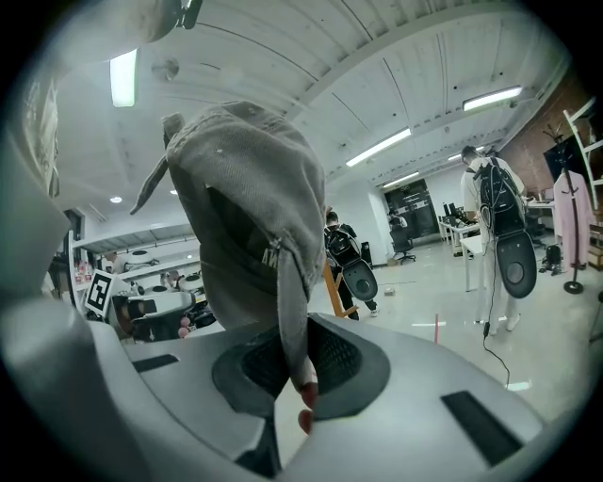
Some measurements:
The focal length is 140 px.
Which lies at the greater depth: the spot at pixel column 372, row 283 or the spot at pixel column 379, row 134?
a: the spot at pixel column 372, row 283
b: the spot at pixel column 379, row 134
b: the spot at pixel column 379, row 134

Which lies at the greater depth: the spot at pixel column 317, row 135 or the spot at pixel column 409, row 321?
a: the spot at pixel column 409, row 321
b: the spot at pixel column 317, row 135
b: the spot at pixel column 317, row 135

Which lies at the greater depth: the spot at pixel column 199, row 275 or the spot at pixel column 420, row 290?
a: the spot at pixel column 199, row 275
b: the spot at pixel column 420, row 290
b: the spot at pixel column 420, row 290

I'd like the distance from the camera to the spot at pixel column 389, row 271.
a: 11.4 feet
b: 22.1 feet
a: 11.4 feet

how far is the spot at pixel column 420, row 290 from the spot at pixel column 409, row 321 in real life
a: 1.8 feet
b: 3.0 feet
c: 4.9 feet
b: 3.0 feet

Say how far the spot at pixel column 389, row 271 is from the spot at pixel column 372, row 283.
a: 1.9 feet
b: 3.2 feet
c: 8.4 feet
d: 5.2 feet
c: 8.4 feet

